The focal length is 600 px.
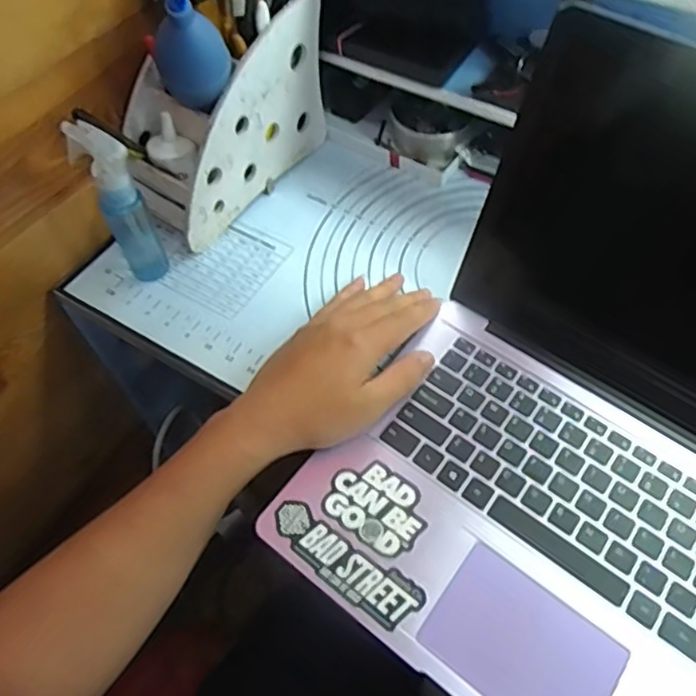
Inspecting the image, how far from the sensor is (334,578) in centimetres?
36.2

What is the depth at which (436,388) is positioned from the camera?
0.421m

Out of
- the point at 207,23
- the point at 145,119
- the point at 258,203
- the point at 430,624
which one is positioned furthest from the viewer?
the point at 258,203

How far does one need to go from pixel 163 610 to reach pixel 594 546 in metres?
0.272

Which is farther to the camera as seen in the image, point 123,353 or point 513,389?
point 123,353

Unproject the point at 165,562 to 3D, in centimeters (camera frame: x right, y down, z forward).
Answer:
(-10.9, 12.8, 37.5)

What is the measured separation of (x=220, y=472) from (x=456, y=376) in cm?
17.2

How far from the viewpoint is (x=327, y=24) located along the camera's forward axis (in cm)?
49.3

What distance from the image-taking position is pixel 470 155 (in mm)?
538

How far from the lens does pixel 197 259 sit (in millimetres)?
505

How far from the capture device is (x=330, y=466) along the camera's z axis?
397 mm

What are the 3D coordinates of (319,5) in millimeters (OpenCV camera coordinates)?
(-22, -273, 472)

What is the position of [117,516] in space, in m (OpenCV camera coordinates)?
(-0.141, 0.103, 0.386)

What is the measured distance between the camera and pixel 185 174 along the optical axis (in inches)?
18.56

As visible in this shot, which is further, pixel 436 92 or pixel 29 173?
pixel 436 92

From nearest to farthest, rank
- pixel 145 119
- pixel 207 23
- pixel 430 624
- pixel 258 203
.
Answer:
pixel 430 624
pixel 207 23
pixel 145 119
pixel 258 203

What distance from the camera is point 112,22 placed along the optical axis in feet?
1.397

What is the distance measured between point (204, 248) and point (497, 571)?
1.093ft

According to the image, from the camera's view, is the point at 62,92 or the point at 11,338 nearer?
the point at 62,92

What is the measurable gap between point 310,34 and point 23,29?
20.7cm

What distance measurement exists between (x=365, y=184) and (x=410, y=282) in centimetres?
12.2

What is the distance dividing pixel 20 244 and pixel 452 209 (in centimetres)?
34.5

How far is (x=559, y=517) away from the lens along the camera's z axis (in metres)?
0.372
